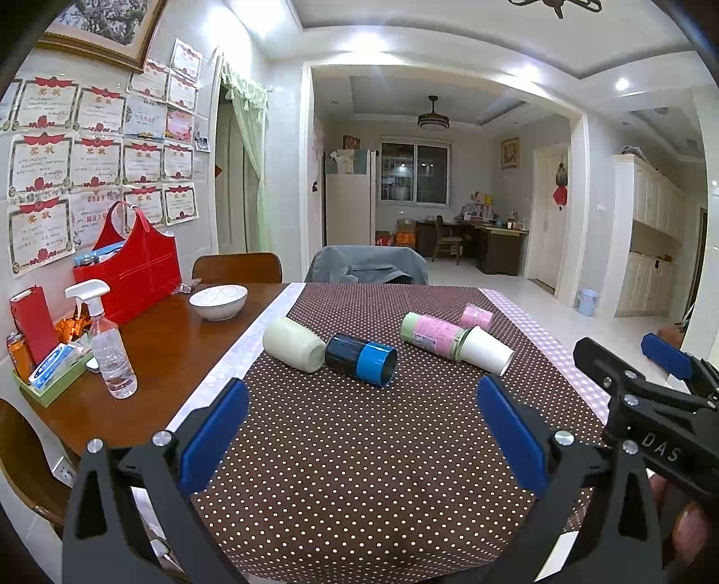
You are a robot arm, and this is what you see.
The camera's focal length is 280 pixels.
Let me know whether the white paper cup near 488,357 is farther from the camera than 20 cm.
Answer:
Yes
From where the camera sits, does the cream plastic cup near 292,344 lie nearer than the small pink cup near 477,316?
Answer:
Yes
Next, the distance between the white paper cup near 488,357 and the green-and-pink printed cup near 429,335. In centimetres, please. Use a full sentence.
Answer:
The Euclidean distance from the white paper cup near 488,357 to the green-and-pink printed cup near 429,335 measures 11.9 cm.
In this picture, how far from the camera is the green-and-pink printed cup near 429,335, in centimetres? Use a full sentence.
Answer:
The green-and-pink printed cup near 429,335 sits 50.6 cm from the camera.
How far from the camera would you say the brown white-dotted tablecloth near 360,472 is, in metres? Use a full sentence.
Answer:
From the lens, the brown white-dotted tablecloth near 360,472 is about 0.275 m away.
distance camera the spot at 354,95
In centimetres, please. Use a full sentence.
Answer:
The estimated depth of the spot at 354,95 from the camera is 317.7 cm.
